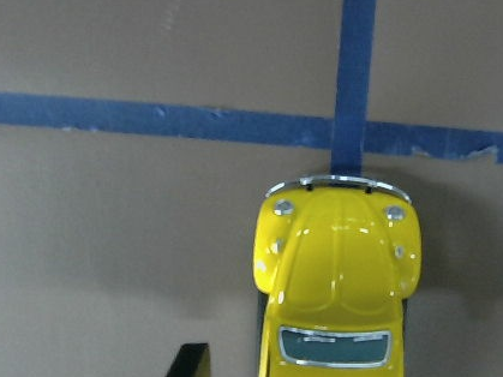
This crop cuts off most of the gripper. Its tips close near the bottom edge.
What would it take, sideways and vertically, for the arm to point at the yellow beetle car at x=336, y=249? 7 millimeters left and 36 millimeters up.
